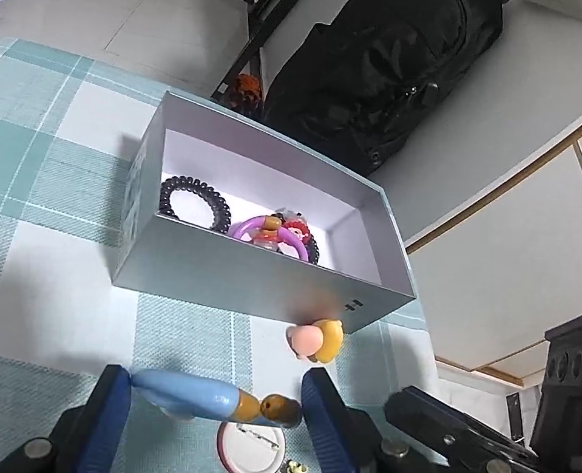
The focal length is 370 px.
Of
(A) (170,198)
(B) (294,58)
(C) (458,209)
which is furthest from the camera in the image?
(B) (294,58)

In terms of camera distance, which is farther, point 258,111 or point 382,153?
point 258,111

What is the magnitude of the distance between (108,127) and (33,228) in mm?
103

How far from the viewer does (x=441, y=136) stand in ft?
1.74

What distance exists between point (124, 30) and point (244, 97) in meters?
0.52

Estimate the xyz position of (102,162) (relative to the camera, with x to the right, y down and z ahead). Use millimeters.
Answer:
(-117, -50, 214)

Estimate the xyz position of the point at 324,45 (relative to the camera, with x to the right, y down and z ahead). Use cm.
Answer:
(6.9, -31.8, 56.9)

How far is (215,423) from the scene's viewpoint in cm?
17.0

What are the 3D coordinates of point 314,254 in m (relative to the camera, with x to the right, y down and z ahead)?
(0.018, 0.014, 0.288)

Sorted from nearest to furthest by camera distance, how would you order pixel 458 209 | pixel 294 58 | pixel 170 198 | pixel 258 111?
1. pixel 170 198
2. pixel 458 209
3. pixel 294 58
4. pixel 258 111

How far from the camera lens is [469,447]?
0.438 ft

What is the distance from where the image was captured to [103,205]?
197 millimetres

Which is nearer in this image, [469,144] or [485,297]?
[469,144]

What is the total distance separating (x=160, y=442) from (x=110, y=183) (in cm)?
15.3

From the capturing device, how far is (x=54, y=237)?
0.17m

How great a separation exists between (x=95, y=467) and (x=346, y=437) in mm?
59

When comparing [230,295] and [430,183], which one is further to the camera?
[430,183]

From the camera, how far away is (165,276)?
6.94 inches

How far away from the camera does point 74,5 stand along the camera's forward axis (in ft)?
3.31

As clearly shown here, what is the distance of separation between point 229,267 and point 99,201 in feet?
0.30

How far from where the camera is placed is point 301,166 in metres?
0.26

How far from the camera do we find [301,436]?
199 millimetres

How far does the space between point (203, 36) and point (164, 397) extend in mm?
1608
